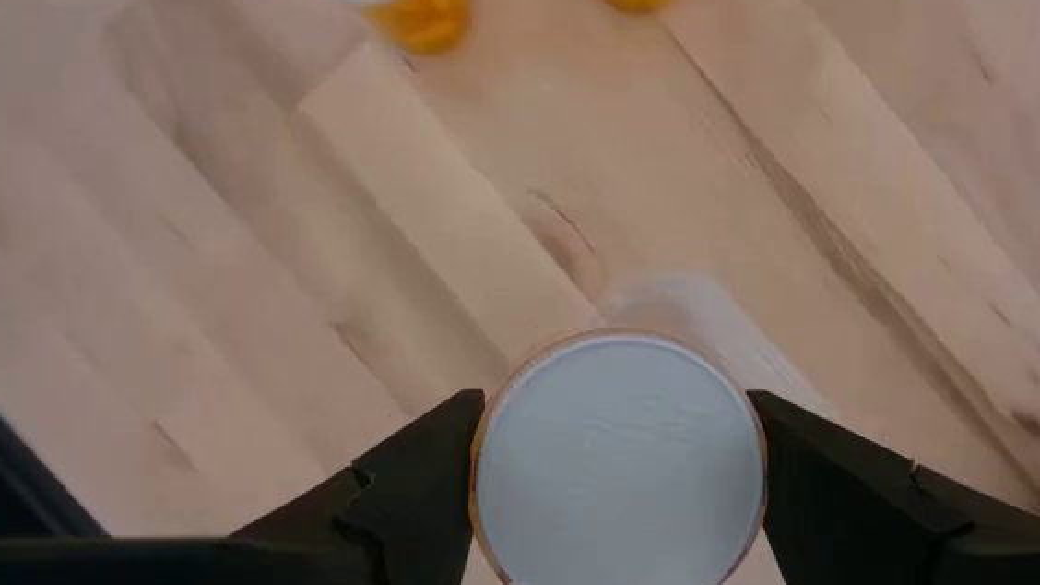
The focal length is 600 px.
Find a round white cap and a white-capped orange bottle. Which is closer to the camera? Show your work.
Round white cap: at (618, 482), depth: about 9.1 cm
White-capped orange bottle: at (413, 4), depth: about 20.5 cm
Depths: 9.1 < 20.5
Closer: round white cap
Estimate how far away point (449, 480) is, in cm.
8.1
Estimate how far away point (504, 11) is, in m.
0.23
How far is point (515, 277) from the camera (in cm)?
24.4
